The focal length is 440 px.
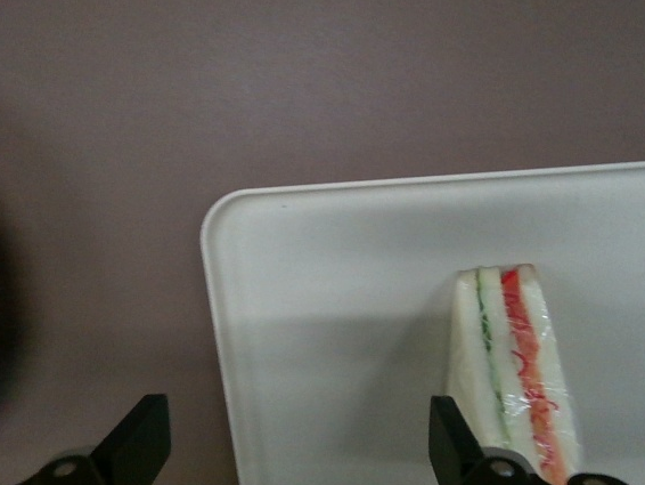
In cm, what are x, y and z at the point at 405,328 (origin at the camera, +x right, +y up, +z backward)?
(5.5, -5.7, -29.2)

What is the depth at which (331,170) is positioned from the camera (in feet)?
0.905

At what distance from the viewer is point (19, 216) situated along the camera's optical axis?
0.304 metres

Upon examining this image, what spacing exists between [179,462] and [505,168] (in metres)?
0.316

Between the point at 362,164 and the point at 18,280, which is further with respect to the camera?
the point at 18,280

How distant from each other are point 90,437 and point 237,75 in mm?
289

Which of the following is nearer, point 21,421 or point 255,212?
point 255,212

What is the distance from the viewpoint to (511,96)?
0.838 feet

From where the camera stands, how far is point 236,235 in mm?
290

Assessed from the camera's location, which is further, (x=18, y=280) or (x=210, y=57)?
(x=18, y=280)

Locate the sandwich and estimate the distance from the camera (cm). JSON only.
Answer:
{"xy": [514, 373], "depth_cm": 23.2}

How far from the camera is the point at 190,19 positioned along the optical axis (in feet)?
0.874

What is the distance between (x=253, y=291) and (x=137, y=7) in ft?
0.607

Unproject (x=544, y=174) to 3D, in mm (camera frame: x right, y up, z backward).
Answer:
(133, 41, -262)

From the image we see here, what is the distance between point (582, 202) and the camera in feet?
0.863

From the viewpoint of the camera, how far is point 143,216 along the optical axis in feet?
0.971

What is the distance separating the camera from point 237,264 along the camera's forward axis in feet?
0.964

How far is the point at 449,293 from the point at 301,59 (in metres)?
0.171
